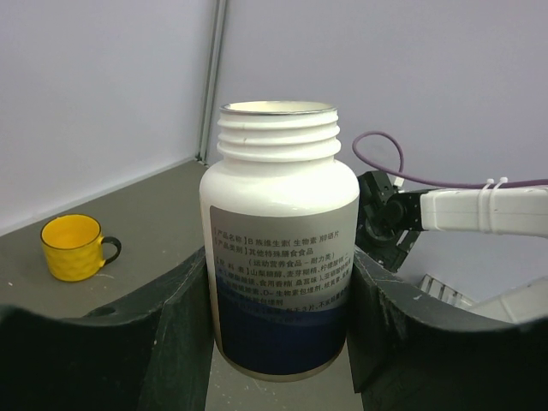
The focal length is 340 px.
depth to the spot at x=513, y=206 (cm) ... 38
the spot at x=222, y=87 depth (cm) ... 93
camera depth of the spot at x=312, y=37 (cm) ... 74
